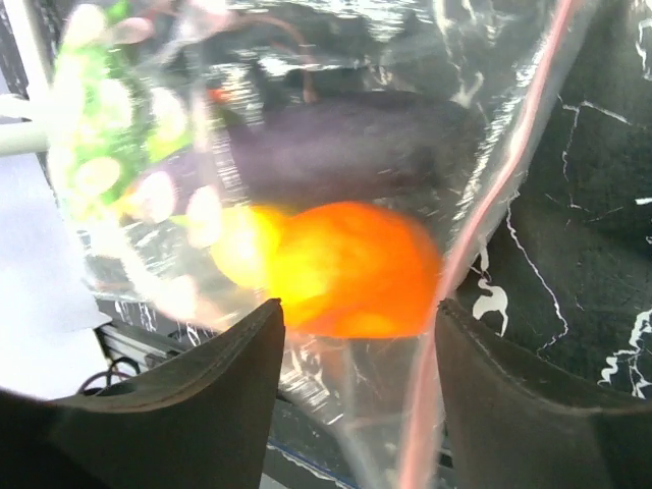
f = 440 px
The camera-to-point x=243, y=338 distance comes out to 10.5cm.
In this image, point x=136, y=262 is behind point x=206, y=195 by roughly 3.2cm.
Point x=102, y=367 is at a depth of 84.7cm.
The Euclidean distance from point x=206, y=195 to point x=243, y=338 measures 12.3cm.
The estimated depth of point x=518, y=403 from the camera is 6.6cm.
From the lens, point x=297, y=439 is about 43.0cm away.
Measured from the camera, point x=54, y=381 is 79.8cm away.
